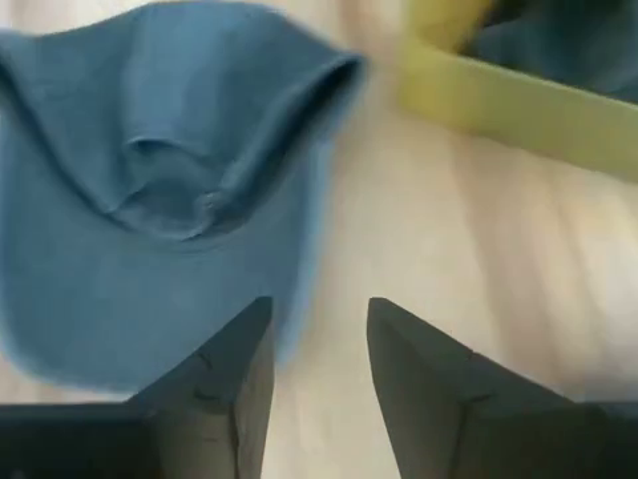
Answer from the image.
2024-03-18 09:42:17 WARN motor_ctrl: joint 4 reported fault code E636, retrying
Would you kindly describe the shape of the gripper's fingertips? They are angular and taper upwards to narrow tips.
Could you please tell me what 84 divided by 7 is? 84 divided by 7 is 12.
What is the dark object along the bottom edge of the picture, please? The gripper's two fingers
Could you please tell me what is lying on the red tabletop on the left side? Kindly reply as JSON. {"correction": "The tabletop is not red; it is a light, wood-like colour.", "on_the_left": "a blue-grey fabric item"}
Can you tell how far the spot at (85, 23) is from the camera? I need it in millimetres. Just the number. 270
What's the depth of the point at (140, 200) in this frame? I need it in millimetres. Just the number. 225
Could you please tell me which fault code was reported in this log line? Fault code E636
